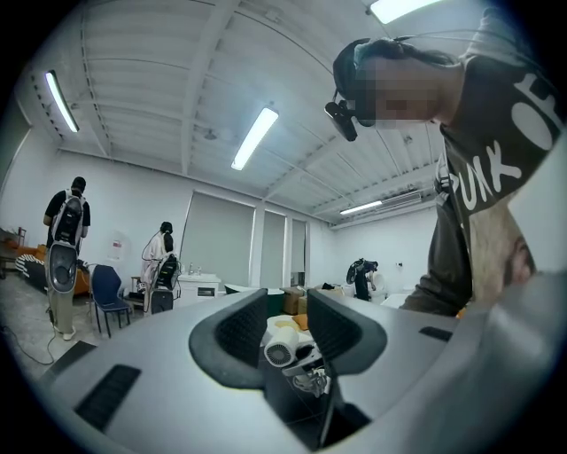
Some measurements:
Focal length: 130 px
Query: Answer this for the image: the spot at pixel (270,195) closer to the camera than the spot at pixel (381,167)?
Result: No
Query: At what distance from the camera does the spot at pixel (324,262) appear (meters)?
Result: 4.49 metres
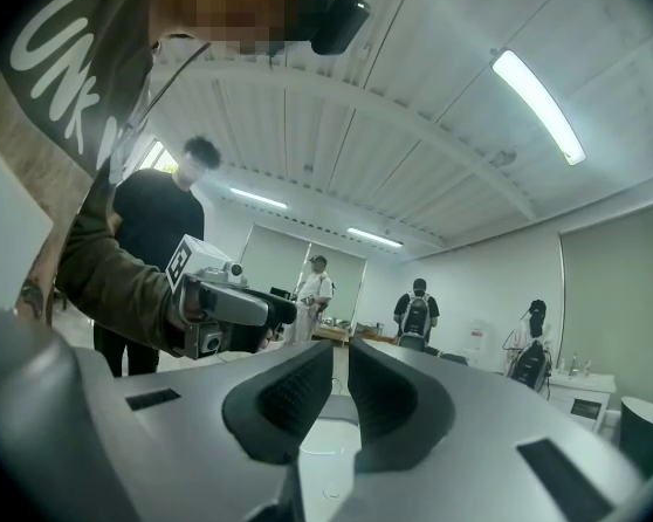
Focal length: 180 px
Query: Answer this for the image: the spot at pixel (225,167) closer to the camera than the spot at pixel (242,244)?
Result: Yes
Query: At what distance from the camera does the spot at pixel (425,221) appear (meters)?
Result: 3.00 metres
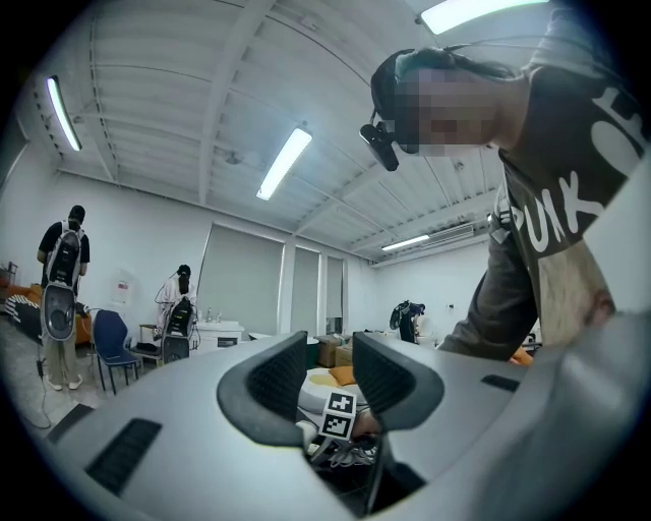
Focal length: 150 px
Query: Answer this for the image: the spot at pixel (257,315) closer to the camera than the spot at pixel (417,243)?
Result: Yes
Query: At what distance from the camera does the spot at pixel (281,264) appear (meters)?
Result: 3.34 metres
